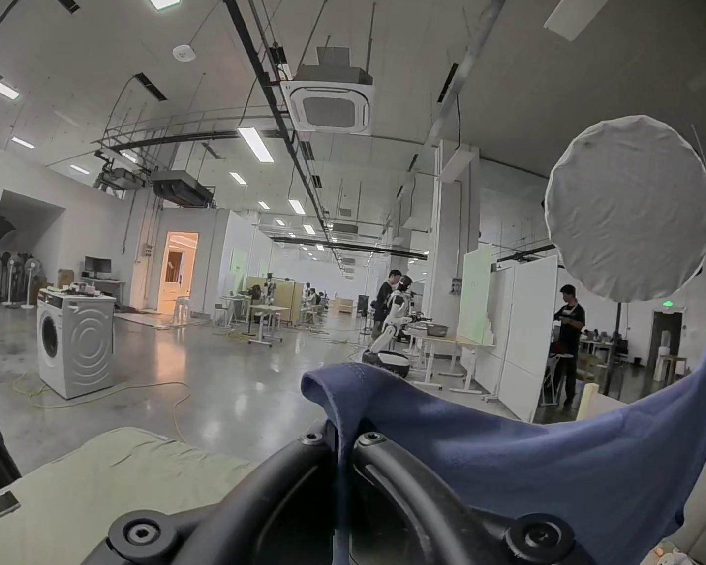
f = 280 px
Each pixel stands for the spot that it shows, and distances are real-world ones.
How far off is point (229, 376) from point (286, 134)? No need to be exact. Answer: 3.8 m.
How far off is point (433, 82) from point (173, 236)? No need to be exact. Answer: 7.0 m.
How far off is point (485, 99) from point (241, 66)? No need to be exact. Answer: 4.6 m.
